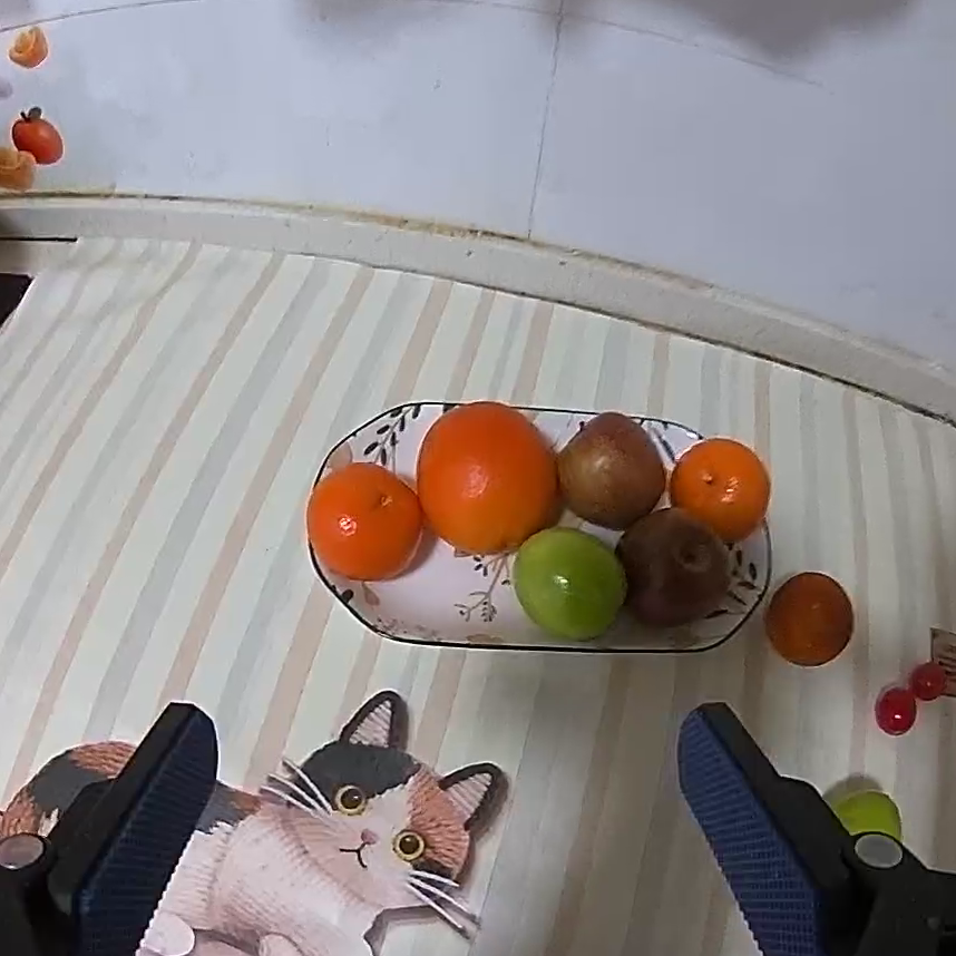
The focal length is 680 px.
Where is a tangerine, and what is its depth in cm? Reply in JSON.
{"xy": [485, 472], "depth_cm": 34.9}
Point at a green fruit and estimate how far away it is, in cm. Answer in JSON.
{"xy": [565, 577], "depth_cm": 33.9}
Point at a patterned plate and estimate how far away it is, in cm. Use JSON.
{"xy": [454, 598], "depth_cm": 38.6}
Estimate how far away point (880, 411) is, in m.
0.481
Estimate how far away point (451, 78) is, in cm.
37.7
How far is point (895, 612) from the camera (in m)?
0.395
